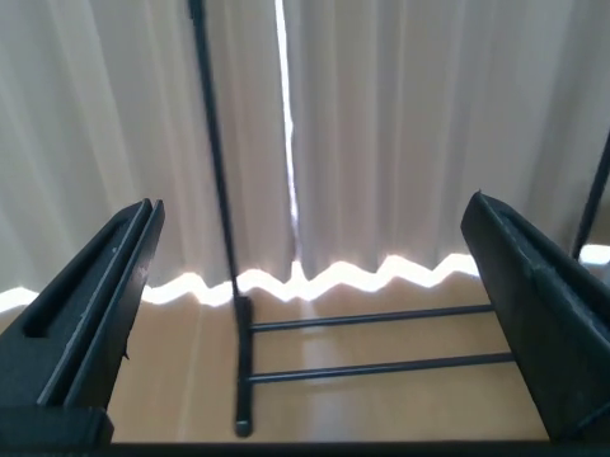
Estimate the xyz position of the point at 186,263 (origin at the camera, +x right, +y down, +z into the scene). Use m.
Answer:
(-0.357, 0.104, 1.229)

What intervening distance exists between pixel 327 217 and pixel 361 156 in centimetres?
18.8

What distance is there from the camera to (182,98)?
0.984 meters

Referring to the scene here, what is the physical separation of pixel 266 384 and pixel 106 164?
69.0 centimetres

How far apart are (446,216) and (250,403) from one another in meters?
0.692

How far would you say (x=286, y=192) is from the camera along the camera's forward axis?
1117 mm

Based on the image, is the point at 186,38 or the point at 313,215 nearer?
the point at 186,38

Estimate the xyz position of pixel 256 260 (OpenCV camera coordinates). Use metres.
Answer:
(-0.145, 0.093, 1.203)

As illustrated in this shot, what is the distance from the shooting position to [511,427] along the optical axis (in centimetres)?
86.5

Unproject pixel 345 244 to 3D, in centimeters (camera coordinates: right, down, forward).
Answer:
(10.7, 4.3, 117.0)

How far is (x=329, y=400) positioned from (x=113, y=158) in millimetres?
798

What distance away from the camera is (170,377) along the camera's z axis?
3.380 feet

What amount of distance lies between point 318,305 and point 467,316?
0.404 meters

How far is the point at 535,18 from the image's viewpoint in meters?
0.909

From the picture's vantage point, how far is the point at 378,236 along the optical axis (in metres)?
1.177

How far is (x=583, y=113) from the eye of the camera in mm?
1004

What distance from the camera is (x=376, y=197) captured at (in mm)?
1120

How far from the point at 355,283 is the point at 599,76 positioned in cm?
76.2

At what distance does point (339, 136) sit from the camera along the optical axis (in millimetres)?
1035

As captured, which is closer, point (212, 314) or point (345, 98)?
point (345, 98)

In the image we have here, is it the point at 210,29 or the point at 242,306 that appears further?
the point at 242,306
